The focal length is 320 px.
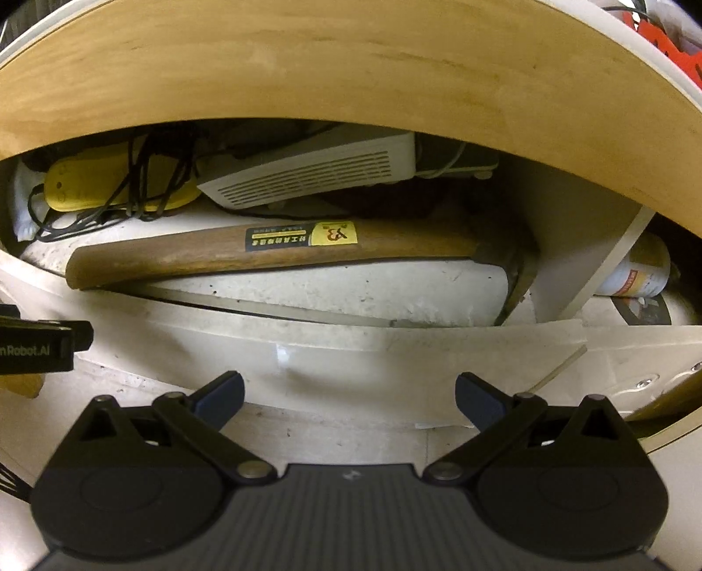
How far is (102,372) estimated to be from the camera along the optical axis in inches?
12.79

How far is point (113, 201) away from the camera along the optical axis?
0.630 ft

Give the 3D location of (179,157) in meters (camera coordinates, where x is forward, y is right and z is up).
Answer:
(0.196, -0.121, 0.100)

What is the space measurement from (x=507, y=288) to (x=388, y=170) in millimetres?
108

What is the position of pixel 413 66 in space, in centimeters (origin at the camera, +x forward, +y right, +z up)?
(6.6, 1.6, 5.7)

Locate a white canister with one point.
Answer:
(636,272)

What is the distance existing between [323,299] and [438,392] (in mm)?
97

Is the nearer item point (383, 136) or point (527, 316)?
point (383, 136)

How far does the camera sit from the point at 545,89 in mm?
62

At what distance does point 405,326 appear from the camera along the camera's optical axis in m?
0.180

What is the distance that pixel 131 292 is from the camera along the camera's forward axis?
182mm

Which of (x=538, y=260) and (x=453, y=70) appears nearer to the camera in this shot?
(x=453, y=70)

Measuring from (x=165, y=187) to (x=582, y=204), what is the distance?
270 millimetres

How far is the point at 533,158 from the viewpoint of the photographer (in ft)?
0.265

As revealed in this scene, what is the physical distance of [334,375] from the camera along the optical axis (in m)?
0.194

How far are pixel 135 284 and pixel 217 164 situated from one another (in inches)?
3.86

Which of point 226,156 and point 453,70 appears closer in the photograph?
point 453,70

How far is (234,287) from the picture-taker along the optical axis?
18.6cm
